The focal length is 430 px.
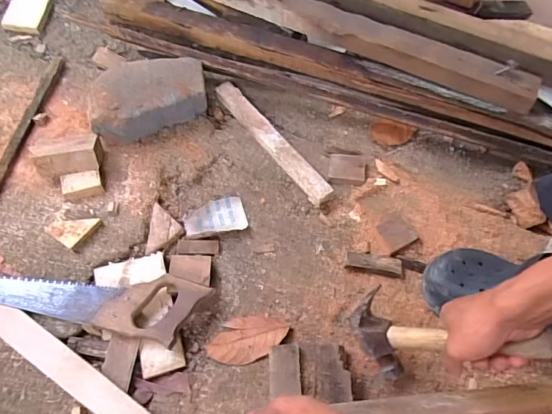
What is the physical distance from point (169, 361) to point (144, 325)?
64 mm

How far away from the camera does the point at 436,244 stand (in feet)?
2.23

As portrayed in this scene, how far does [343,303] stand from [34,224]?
493 mm

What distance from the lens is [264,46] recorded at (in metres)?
0.82

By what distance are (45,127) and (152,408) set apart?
52.0cm

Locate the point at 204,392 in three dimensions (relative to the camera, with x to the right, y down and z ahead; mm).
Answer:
(-94, 243, 569)

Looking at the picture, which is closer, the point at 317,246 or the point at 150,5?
the point at 317,246

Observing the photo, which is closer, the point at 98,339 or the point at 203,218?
the point at 98,339

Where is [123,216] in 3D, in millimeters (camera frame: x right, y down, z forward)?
(-243, 15, 690)

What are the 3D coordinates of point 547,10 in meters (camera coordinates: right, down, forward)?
(0.584, -0.421, 0.930)

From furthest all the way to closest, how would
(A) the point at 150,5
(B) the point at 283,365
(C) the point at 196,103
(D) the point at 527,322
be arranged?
1. (A) the point at 150,5
2. (C) the point at 196,103
3. (B) the point at 283,365
4. (D) the point at 527,322

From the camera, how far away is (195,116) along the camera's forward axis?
0.79m

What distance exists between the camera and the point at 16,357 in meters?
0.58

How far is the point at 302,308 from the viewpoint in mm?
627

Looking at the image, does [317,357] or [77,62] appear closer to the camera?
[317,357]

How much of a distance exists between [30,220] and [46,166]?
8.9 centimetres

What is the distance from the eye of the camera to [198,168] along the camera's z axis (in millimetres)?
744

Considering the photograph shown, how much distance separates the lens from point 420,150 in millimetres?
782

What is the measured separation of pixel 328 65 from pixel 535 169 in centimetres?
41.1

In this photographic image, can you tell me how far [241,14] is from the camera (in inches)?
33.32

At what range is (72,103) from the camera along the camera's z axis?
81.0 centimetres

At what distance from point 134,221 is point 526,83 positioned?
68.4cm

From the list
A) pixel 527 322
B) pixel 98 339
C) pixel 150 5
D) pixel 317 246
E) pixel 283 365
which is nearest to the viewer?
pixel 527 322
